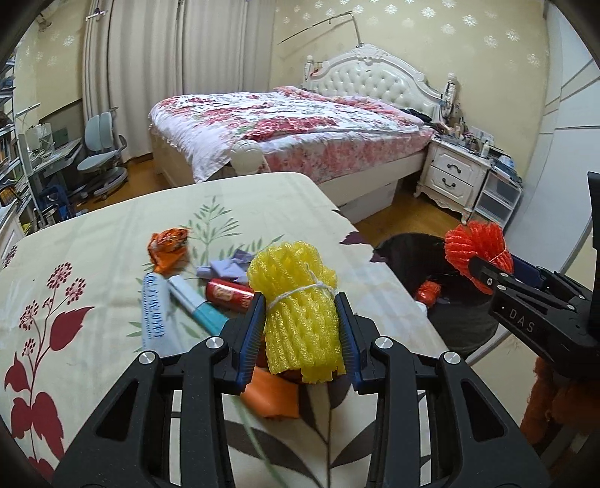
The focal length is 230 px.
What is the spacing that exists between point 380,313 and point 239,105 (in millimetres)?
1410

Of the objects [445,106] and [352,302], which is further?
[445,106]

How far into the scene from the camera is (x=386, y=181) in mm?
1342

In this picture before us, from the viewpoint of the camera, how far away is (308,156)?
30.81 inches

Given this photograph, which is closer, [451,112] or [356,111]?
[356,111]

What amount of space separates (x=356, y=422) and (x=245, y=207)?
0.303m

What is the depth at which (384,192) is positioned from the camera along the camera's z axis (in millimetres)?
1469

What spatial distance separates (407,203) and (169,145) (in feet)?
5.673

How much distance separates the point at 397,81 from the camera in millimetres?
1726

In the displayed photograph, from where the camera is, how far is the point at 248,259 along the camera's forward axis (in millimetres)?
226

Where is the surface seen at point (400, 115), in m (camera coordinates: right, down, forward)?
(0.740, -0.945, 1.422)

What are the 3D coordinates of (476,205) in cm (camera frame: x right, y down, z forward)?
(140.8, -29.7, 144.9)

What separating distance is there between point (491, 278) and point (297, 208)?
27.3cm

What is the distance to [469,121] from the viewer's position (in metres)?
1.463

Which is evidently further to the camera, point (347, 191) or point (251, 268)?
point (347, 191)

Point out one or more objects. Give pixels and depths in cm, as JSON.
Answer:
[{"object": "white tube", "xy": [155, 311], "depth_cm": 16.1}, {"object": "red packet", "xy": [228, 294], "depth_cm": 18.8}, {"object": "teal stick", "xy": [195, 304], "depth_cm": 18.7}, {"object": "bed", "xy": [292, 127], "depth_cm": 77.2}, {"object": "bin", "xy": [397, 251], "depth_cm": 42.5}, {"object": "orange wrapper", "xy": [168, 247], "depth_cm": 21.1}]

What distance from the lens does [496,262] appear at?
0.143 meters

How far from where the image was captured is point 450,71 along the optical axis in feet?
4.389
